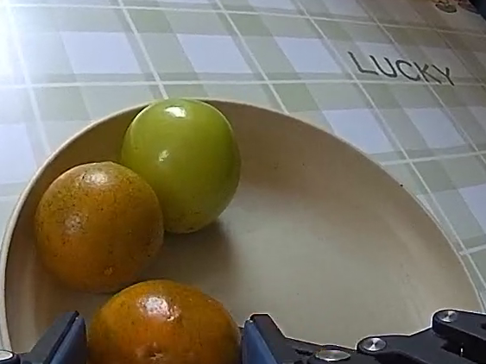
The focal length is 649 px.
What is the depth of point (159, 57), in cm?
32.3
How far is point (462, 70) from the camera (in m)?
0.43
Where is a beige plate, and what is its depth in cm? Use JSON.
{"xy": [356, 257], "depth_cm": 26.7}
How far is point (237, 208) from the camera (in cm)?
26.6
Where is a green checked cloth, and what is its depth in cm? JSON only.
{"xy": [87, 23], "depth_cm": 32.4}
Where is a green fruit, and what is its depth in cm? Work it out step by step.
Pixel: (181, 163)
Edges: (149, 104), (222, 213)
Size in the image = √((222 - 149)² + (213 - 104)²) = 131 px
True size ≈ 4.7 cm
Depth = focal length × true size / size in the image = 649 × 4.7 / 131 = 23.3 cm
